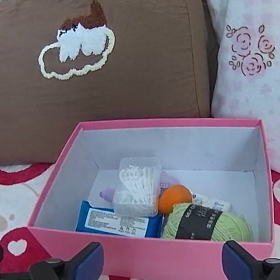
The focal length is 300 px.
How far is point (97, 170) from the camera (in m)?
0.51
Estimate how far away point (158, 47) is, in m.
0.38
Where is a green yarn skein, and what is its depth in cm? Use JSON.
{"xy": [206, 223], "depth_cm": 33.0}
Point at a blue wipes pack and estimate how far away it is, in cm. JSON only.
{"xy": [120, 221], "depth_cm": 39.2}
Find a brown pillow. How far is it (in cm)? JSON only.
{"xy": [71, 62], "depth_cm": 42.1}
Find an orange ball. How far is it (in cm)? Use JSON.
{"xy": [174, 197], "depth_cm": 38.7}
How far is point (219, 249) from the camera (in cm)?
28.1
